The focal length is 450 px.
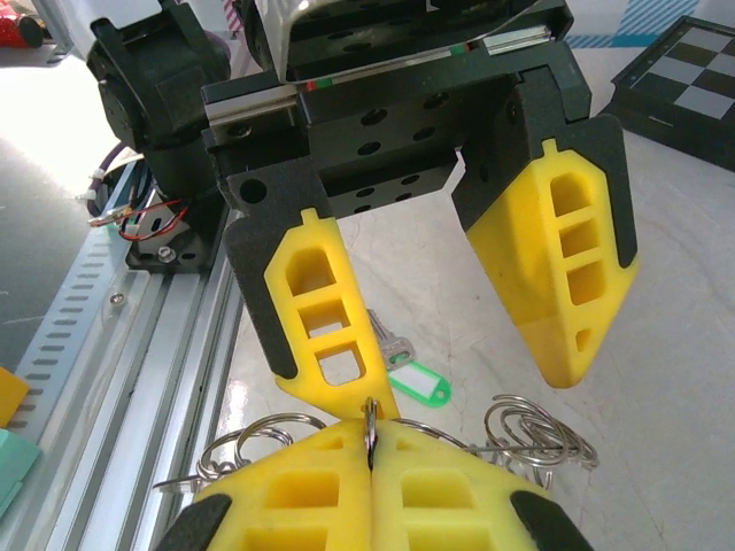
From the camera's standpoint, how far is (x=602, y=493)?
253 millimetres

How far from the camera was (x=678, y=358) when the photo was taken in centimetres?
30.1

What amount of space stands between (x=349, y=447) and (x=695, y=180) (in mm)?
462

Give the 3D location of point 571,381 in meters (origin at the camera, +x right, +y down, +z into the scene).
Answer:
(0.057, 0.029, 0.122)

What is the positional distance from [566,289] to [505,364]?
0.653 ft

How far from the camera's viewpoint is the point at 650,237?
367 millimetres

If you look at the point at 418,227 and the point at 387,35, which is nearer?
the point at 387,35

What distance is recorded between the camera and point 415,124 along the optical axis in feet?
0.400

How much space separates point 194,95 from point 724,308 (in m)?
0.407

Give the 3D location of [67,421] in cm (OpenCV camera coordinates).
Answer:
(-19.0, 9.3, 28.7)

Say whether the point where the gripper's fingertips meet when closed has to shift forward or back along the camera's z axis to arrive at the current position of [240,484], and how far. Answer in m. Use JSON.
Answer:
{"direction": "back", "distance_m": 0.026}

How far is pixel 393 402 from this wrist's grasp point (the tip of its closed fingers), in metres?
0.019

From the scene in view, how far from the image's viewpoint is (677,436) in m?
0.270

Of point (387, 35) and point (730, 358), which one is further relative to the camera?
point (730, 358)

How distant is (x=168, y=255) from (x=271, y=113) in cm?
27.5

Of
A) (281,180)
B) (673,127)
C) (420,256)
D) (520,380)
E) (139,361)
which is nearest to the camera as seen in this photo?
(281,180)

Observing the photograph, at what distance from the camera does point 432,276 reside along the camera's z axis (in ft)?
1.148

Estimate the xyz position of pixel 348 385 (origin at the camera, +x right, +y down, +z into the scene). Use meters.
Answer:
(-0.003, 0.026, 0.107)

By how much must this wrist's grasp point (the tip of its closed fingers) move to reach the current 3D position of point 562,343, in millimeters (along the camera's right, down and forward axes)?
(52, -17, 28)

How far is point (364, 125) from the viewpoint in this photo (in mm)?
114

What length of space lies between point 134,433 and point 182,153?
0.205 metres

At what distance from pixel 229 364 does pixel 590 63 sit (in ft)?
1.742

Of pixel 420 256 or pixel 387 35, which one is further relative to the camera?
pixel 420 256

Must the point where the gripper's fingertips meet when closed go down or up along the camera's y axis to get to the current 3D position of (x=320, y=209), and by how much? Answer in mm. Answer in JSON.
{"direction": "up", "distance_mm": 51}

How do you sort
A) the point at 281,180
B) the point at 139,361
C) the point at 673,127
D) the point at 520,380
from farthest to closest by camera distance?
1. the point at 673,127
2. the point at 139,361
3. the point at 520,380
4. the point at 281,180

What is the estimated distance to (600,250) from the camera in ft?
0.381

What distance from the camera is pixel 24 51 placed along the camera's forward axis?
0.594m
